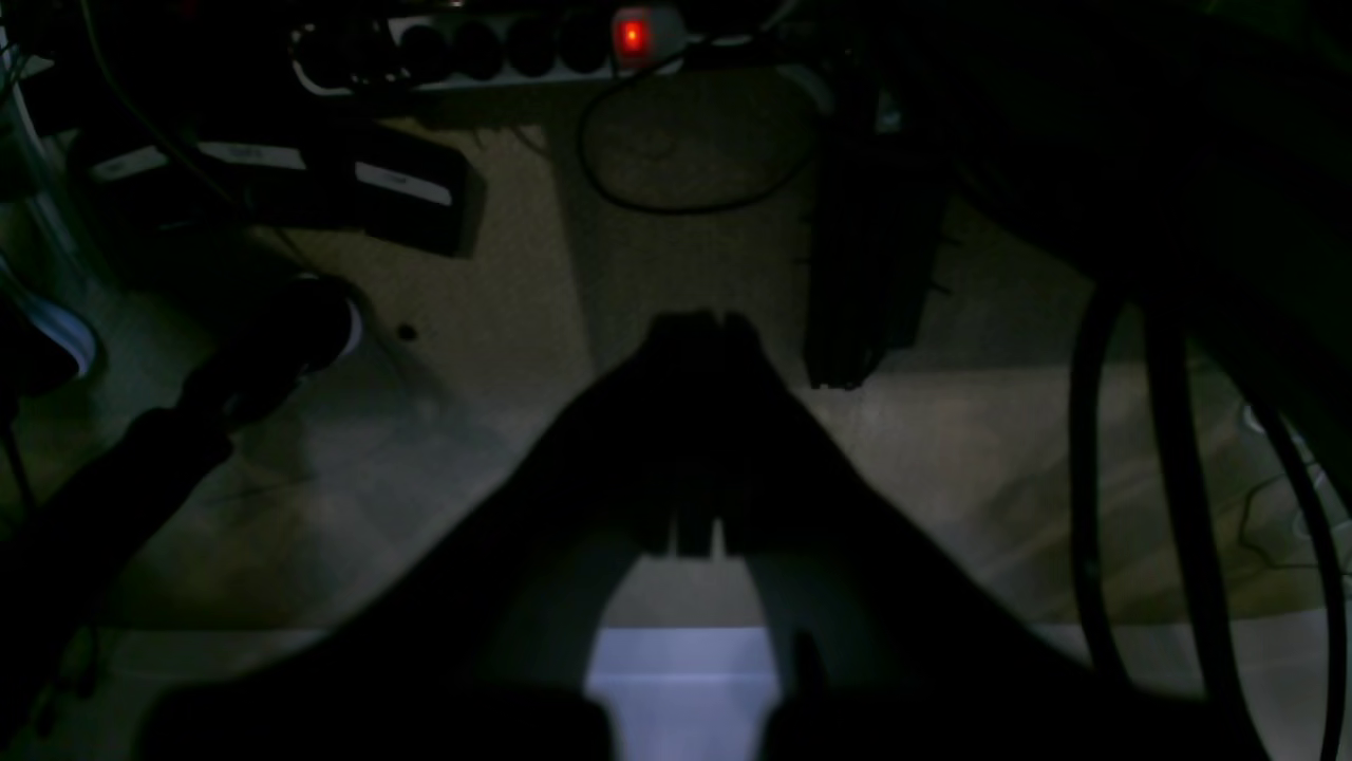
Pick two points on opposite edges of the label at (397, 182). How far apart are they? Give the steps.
Real size ~ 9.3 cm
Endpoints: (355, 170), (451, 197)
Apparent size = sqrt((451 - 355)**2 + (197 - 170)**2) = 100 px
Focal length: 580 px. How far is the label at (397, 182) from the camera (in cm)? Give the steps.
Distance from the camera = focal length * real size / apparent size = 580 * 9.3 / 100 = 53.9 cm
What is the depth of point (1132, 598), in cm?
102.8
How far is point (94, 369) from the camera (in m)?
0.788
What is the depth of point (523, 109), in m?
0.575
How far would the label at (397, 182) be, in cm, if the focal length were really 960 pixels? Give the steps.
Distance from the camera = focal length * real size / apparent size = 960 * 9.3 / 100 = 89.3 cm
